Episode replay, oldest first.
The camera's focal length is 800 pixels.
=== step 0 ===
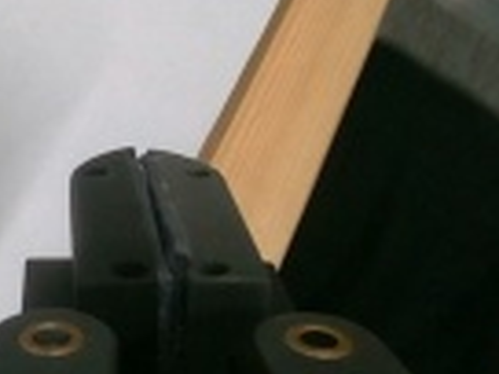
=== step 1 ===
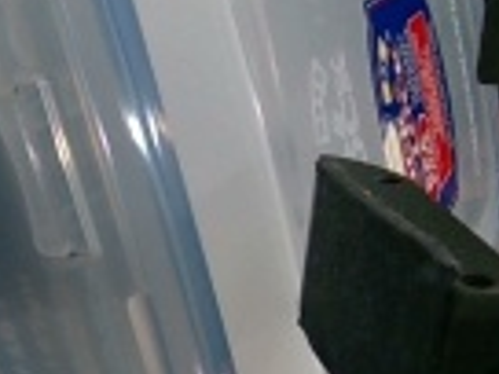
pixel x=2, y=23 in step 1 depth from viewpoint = 9 cm.
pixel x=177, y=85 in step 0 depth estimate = 20 cm.
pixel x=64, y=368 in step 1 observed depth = 11 cm.
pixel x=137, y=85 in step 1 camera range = 9 cm.
